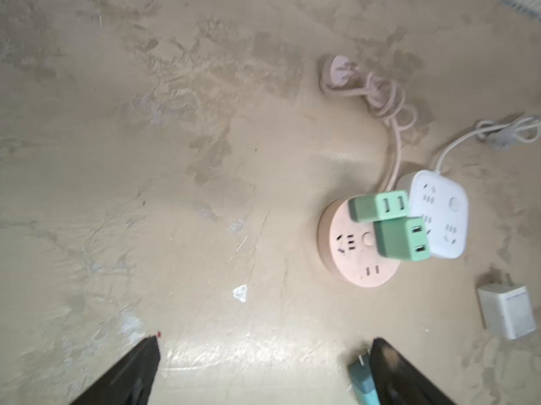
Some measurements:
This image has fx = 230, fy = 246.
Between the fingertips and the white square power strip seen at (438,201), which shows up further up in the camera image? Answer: The white square power strip seen at (438,201)
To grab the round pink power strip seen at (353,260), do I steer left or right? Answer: Right
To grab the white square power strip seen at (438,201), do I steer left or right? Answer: Right
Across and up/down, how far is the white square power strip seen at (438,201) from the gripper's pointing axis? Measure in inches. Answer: 9.1 in to the right and 2.0 in down
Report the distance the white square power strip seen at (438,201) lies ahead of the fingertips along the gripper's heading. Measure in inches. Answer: 7.8 in
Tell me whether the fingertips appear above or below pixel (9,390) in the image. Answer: Above
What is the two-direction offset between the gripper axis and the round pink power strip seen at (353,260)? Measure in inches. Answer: 4.0 in to the right and 3.5 in down
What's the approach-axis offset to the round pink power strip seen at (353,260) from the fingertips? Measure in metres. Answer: 0.135 m
